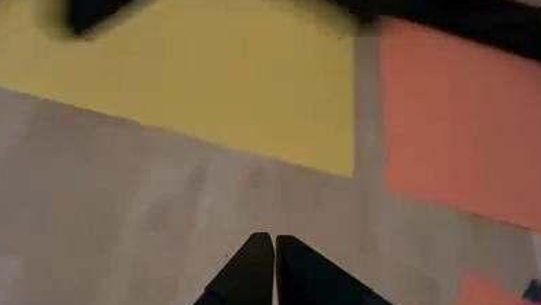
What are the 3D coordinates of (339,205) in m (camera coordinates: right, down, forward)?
(0.049, 0.039, 0.328)

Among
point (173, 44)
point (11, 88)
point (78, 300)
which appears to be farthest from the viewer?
point (173, 44)

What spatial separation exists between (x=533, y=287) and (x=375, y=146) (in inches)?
6.04

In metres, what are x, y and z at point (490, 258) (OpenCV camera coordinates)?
(0.162, 0.079, 0.339)

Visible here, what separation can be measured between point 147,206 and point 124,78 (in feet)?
0.37

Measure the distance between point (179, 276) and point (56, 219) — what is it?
0.08m

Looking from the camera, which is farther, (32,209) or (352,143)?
(352,143)

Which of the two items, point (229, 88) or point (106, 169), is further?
point (229, 88)

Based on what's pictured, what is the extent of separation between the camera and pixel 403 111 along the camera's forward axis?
0.41 metres

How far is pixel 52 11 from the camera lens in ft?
1.18

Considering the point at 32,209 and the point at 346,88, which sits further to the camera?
the point at 346,88

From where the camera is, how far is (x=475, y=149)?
404 millimetres

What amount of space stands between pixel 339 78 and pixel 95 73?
0.688 ft

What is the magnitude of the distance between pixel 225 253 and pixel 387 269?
11.3cm

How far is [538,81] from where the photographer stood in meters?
0.49

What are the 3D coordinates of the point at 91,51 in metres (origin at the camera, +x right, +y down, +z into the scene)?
(-0.143, -0.080, 0.347)

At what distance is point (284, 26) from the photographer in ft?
1.42

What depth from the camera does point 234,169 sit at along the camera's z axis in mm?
320

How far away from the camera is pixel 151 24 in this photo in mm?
385

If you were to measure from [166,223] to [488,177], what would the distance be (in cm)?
27.2

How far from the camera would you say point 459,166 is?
38.6 centimetres

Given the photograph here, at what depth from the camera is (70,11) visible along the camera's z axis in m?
0.17

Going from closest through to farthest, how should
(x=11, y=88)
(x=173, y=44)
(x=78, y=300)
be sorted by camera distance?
1. (x=78, y=300)
2. (x=11, y=88)
3. (x=173, y=44)
